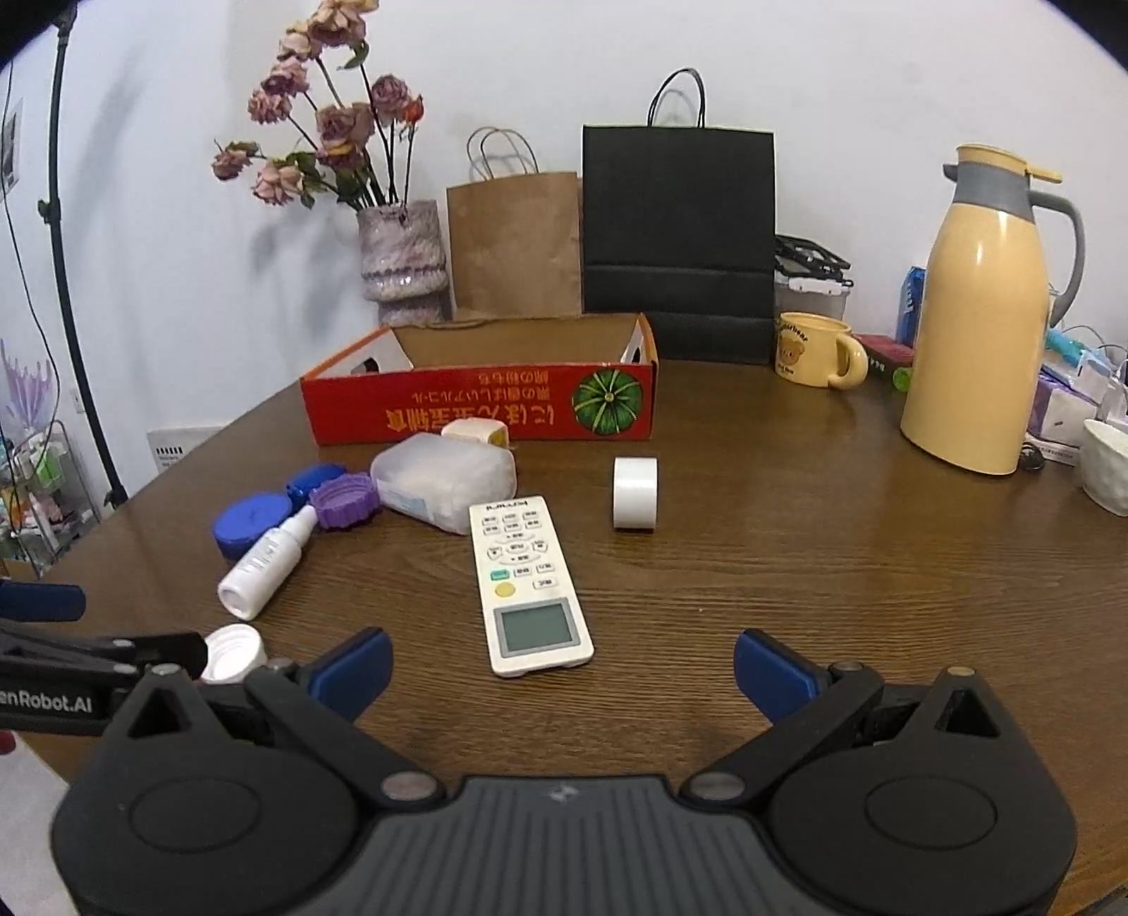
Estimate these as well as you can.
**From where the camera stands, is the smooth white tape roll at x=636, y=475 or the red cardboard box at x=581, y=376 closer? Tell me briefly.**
Going with the smooth white tape roll.

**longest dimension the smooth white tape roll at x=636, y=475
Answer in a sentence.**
It's 44 mm long.

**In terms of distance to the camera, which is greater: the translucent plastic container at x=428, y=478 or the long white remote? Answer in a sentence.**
That would be the translucent plastic container.

